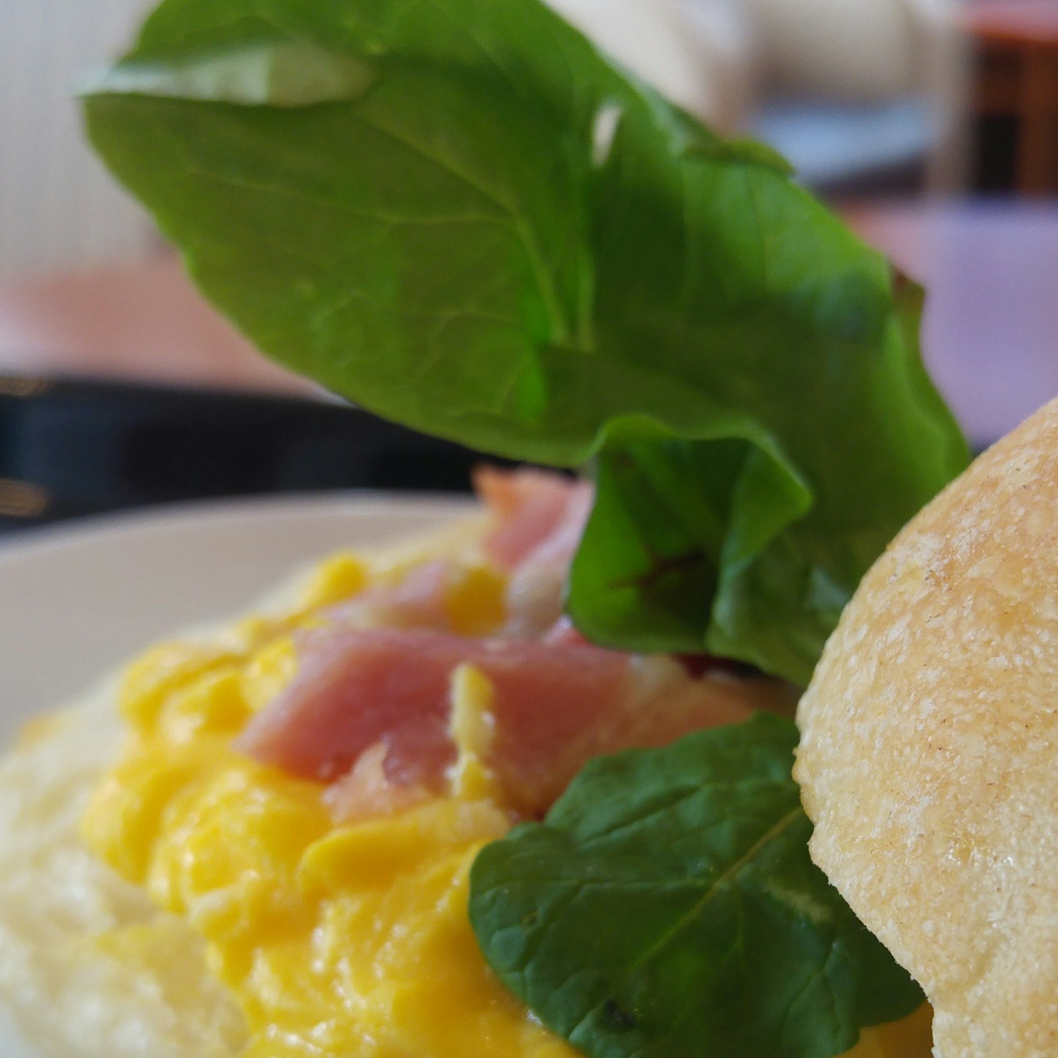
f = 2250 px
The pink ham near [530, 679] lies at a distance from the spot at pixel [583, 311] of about 1.2 inches.
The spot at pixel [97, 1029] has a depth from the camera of 6.5 inches.
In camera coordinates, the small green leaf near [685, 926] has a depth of 6.1 inches.
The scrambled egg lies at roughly 6.5 inches from the camera.
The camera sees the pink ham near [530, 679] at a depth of 7.2 inches.
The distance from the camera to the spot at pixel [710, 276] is 7.1 inches.
